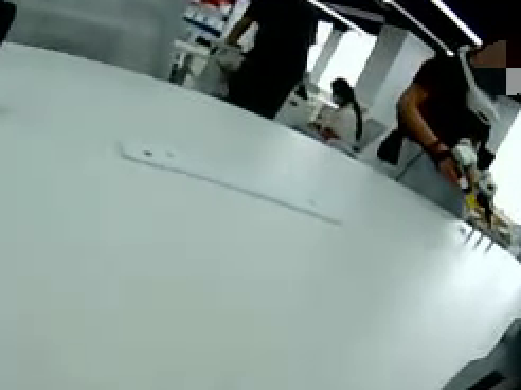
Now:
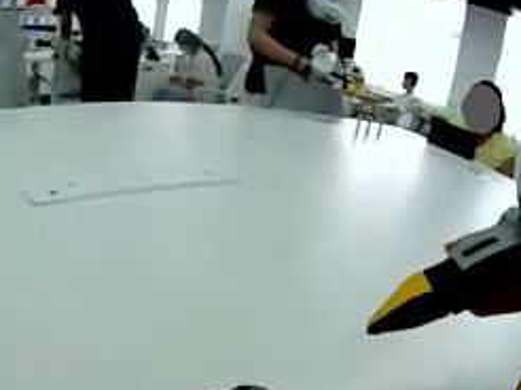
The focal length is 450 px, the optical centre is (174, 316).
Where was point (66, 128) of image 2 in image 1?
[188, 107]
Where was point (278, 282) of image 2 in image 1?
[344, 338]
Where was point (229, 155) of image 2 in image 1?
[340, 201]
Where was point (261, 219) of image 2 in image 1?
[350, 270]
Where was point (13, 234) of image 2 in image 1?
[87, 174]
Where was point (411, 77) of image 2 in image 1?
out of view
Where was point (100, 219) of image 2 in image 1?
[184, 198]
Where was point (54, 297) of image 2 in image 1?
[94, 247]
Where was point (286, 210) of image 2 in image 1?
[378, 274]
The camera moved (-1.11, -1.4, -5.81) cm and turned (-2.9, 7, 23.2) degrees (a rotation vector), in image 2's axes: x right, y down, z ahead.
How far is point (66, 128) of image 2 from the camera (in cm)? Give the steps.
In image 1: (188, 107)
Lens distortion: too large to triangulate
Depth by eye ≈ 80.5 cm
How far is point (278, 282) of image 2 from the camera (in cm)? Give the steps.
In image 1: (344, 338)
Lens distortion: too large to triangulate
Depth by eye ≈ 40.0 cm
